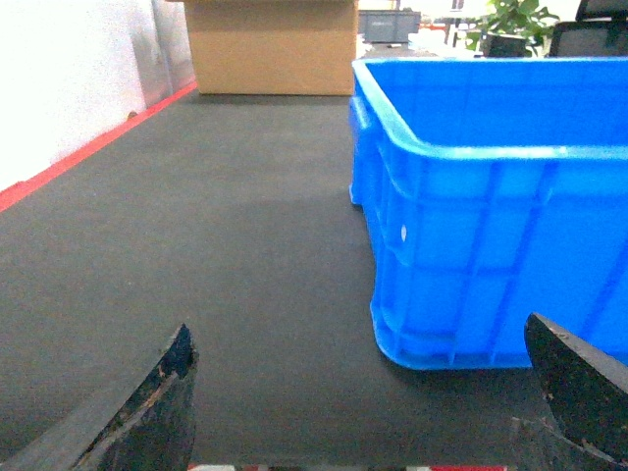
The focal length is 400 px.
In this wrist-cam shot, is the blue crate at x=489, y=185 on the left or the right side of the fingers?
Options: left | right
right
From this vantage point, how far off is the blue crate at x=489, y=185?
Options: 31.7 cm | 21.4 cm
21.4 cm
